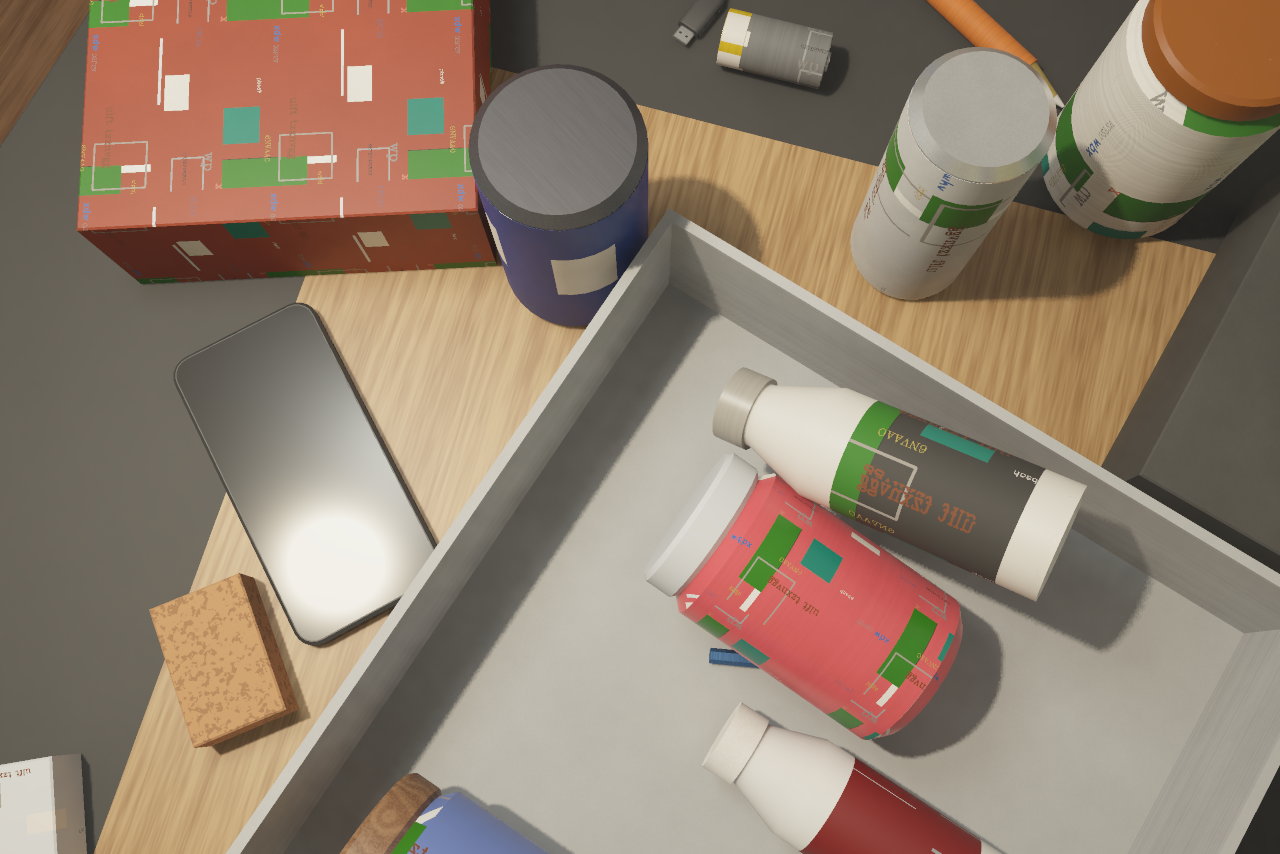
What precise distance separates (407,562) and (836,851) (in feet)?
0.69

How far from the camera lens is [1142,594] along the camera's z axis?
516 millimetres

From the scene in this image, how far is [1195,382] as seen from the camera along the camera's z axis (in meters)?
0.47

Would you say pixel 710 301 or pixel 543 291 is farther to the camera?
pixel 710 301

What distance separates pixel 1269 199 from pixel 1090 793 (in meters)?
0.27

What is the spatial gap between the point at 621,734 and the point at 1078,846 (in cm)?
19.3

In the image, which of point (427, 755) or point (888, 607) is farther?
point (427, 755)

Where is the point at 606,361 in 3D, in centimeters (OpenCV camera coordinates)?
(-1.5, -2.8, 52.1)

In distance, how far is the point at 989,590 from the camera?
517 millimetres

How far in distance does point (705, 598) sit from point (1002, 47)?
1.002 feet

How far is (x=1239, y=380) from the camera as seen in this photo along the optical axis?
47.4 centimetres

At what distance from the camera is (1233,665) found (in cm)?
50.3

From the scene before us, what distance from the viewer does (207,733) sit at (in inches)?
19.21

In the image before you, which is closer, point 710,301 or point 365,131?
point 365,131

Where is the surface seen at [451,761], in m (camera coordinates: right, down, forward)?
(-0.079, 0.140, 0.502)

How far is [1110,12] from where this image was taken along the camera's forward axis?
58.2 centimetres

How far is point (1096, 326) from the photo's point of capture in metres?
0.55
